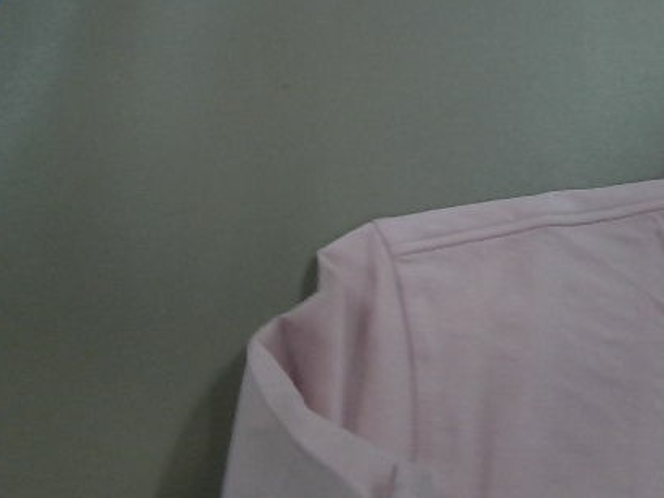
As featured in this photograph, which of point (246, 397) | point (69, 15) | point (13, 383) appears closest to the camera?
point (246, 397)

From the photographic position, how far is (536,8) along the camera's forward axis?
0.326m

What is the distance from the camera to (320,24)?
311 mm

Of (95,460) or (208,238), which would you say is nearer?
(95,460)

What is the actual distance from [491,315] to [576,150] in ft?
0.274

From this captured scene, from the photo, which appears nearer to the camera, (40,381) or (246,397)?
(246,397)

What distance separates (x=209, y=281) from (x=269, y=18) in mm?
116

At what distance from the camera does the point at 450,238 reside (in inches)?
11.13

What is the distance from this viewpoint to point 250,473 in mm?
209

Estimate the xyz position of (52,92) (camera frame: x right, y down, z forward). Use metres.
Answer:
(-0.105, -0.059, 0.288)

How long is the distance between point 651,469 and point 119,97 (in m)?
0.238

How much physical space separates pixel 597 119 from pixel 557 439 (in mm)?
135

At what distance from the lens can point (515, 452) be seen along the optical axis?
10.15 inches

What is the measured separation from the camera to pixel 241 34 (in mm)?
305

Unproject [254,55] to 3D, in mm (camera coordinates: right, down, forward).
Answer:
(-31, -78, 302)

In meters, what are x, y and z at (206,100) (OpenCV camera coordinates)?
(-0.049, -0.058, 0.293)

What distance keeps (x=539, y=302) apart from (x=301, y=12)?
15.4 centimetres

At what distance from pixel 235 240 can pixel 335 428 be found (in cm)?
9.9

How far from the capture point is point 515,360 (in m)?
0.269

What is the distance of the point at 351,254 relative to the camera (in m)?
0.276

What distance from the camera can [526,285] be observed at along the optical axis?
0.917 ft

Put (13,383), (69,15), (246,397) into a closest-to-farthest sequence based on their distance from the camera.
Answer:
(246,397)
(13,383)
(69,15)

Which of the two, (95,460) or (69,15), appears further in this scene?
(69,15)
